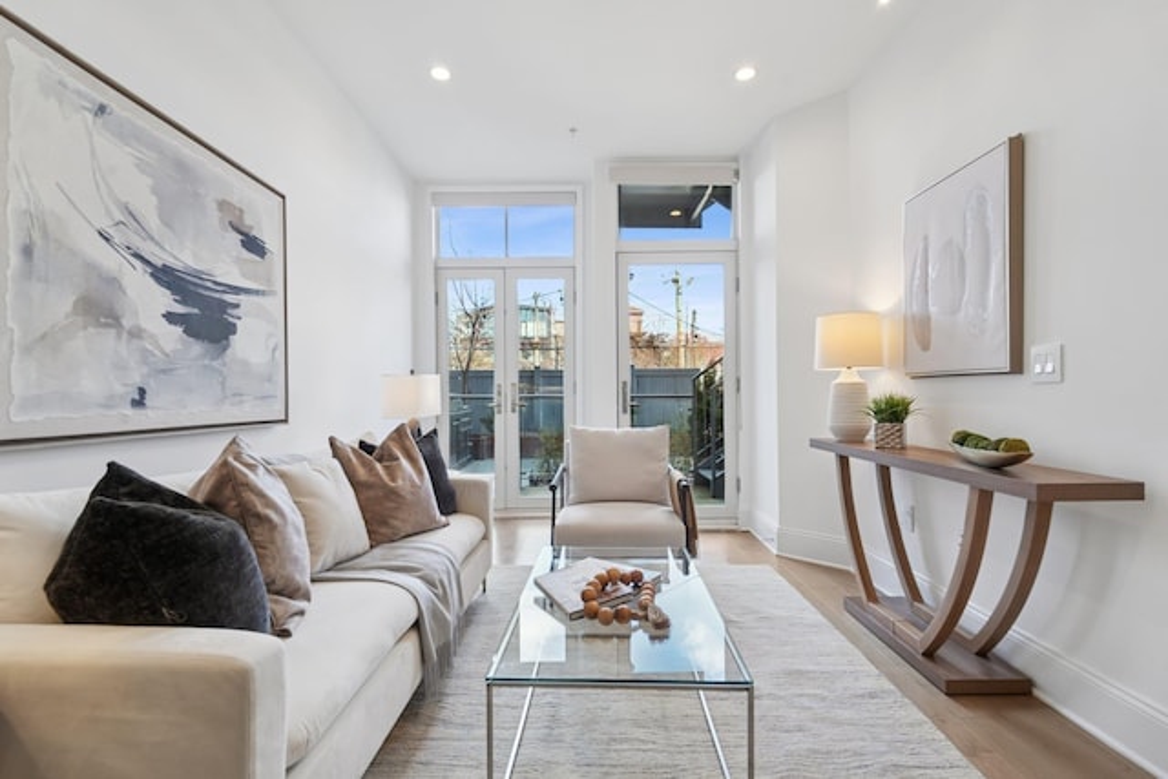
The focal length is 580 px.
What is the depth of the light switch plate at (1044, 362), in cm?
209.4
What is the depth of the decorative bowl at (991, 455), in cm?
200.0
